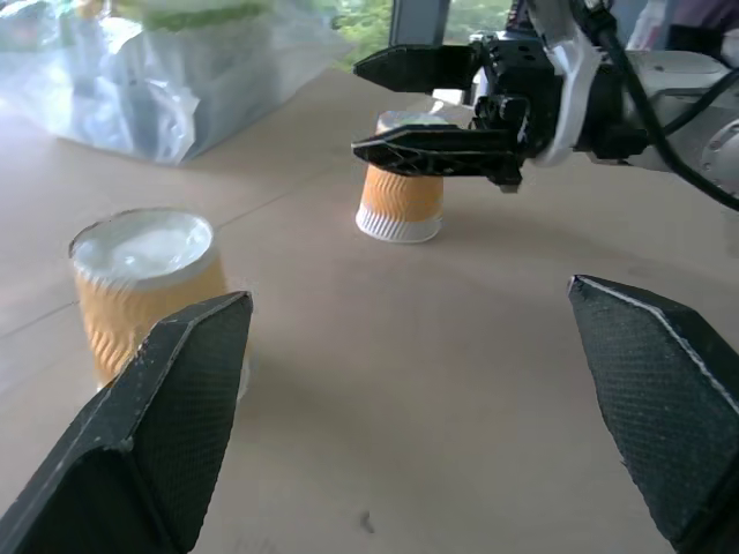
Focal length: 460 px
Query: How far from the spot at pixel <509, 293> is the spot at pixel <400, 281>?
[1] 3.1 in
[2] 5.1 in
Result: 1
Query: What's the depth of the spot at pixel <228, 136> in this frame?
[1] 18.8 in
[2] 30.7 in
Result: 1
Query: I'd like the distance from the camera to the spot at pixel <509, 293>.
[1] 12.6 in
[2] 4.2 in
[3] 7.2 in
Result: 1
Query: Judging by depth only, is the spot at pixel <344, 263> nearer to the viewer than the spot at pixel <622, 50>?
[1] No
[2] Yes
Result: 1
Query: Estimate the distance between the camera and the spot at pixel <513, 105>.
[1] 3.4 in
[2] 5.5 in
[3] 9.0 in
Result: 3
